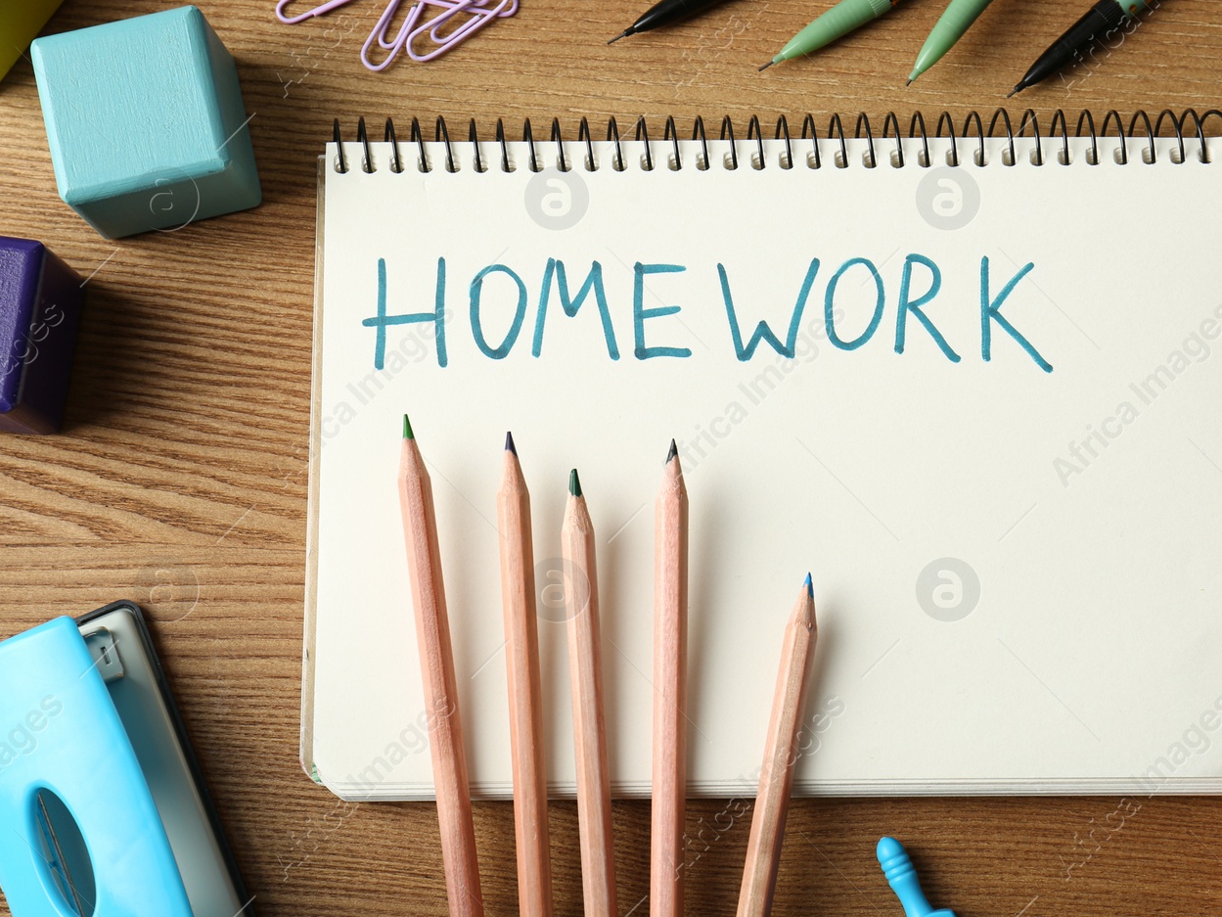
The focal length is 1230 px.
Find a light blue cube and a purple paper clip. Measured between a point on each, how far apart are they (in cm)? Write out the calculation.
Light blue cube: pixel (147, 122), depth ≈ 25.2 cm
Purple paper clip: pixel (453, 9), depth ≈ 27.8 cm
Difference across the image ≈ 6.5 cm
Depth difference = 27.8 − 25.2 = 2.6 cm
Distance = √(difference across the image² + depth difference²) = √(6.5² + 2.6²) = 7.0 cm
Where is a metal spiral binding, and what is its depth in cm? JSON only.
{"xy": [834, 133], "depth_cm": 27.7}
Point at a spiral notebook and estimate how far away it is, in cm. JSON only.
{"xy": [812, 435], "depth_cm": 26.8}
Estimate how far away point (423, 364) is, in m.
0.268
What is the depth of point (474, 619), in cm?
26.3
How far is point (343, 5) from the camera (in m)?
0.280
